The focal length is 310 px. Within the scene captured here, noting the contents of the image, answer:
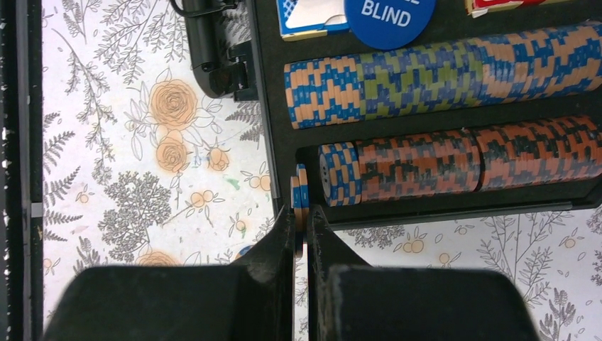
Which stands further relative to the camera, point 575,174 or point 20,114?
point 20,114

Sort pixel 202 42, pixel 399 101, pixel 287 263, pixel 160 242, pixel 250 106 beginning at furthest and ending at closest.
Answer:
pixel 160 242, pixel 250 106, pixel 202 42, pixel 399 101, pixel 287 263

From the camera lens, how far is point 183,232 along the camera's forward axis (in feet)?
0.858

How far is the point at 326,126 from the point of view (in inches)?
7.34

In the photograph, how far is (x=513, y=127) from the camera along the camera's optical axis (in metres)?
0.174

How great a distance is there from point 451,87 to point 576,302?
221 mm

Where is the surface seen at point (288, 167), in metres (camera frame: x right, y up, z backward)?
(-0.010, 0.004, -0.194)

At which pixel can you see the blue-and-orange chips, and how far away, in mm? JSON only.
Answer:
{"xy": [299, 187], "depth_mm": 137}

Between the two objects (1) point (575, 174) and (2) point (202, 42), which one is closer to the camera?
(1) point (575, 174)

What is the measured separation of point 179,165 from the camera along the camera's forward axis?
0.832 ft

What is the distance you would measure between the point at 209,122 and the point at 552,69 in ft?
0.738

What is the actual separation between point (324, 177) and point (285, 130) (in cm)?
3.7

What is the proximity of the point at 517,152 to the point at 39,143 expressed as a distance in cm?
36.3

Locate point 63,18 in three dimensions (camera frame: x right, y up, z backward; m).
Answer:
(-0.193, 0.125, -0.244)

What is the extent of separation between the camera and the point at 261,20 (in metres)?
0.180

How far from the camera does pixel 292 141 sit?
190mm

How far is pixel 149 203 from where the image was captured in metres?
0.260

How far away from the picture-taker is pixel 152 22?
0.786 ft
